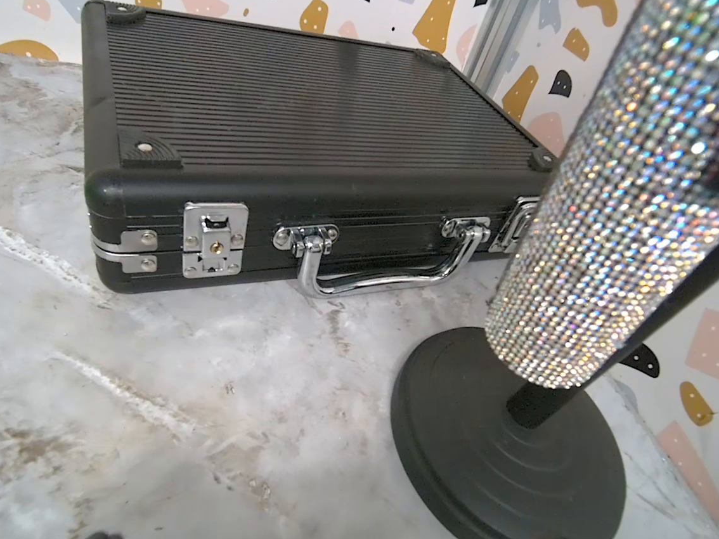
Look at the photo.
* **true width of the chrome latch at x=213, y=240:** 0.03 meters
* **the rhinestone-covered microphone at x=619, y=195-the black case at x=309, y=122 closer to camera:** the rhinestone-covered microphone
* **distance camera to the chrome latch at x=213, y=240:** 0.19 meters
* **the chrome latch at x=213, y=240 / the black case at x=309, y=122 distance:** 0.09 meters
